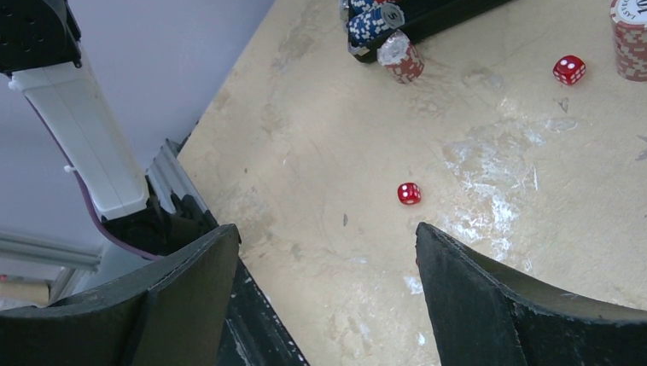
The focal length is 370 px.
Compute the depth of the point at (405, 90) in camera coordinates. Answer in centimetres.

~42.9 cm.

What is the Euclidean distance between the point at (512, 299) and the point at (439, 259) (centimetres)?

~4.5 cm.

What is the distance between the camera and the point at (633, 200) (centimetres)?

~26.3 cm.

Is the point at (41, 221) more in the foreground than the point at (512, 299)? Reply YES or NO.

NO.

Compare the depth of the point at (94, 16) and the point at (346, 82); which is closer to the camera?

The point at (346, 82).

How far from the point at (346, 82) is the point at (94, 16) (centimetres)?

~44.3 cm.

